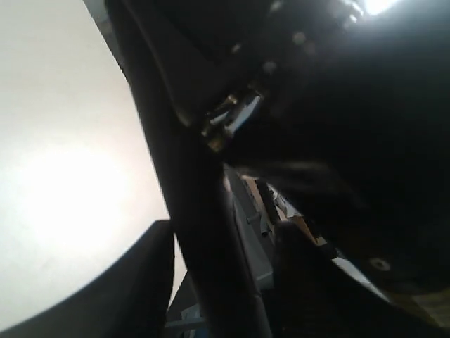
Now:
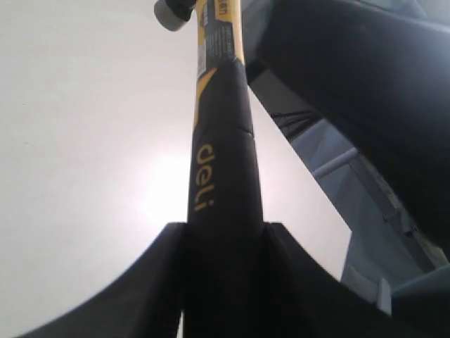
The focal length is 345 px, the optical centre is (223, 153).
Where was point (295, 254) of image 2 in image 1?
on the gripper
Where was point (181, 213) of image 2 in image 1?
[0, 189]
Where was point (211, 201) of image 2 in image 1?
moved
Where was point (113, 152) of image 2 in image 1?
out of view
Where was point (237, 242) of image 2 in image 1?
moved
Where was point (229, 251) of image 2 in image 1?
moved
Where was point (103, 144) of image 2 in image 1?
out of view
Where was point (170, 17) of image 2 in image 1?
out of view
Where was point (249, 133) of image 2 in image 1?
moved
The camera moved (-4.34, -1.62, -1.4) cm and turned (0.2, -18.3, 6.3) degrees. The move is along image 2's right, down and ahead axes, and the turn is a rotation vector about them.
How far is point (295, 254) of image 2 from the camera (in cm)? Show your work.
In image 1: it moves with the camera, so can't triangulate
Depth by eye: about 9.2 cm
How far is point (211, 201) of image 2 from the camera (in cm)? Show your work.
In image 1: it moved, so can't triangulate
Depth by eye: about 10.7 cm
